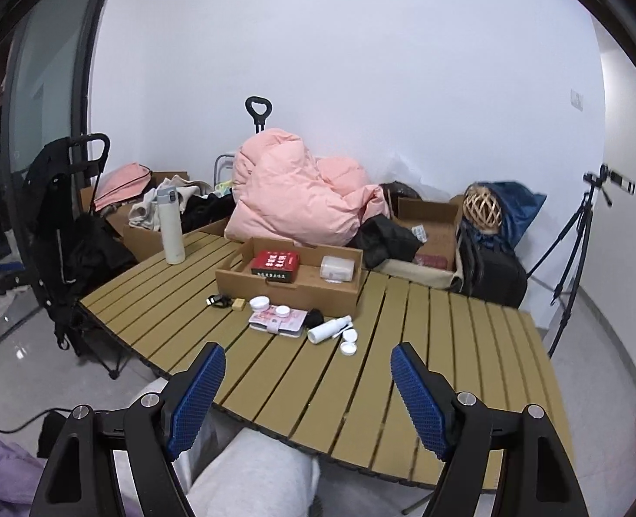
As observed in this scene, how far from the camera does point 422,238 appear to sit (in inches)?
32.91

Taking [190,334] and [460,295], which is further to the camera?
[460,295]

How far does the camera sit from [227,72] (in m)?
1.134

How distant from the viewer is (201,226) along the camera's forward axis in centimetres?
97.4

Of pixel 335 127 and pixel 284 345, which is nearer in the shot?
pixel 284 345

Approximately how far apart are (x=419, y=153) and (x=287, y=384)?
41.24 inches

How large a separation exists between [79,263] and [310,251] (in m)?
0.887

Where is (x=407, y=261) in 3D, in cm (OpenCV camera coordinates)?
(26.2, 0.8, 75.3)

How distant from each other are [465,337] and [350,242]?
1.439ft

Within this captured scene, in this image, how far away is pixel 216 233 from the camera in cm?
100.1

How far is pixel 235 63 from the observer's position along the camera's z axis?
3.609 feet

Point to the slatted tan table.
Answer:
(443,370)

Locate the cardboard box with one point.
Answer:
[289, 278]

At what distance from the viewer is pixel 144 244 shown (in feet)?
3.050

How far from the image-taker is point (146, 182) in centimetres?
131.6

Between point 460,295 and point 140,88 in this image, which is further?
point 140,88

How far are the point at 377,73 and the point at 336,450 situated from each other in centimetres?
128.5

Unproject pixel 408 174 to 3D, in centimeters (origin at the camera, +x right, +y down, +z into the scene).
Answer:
(39.4, -37.0, 108.1)

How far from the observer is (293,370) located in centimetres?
41.1
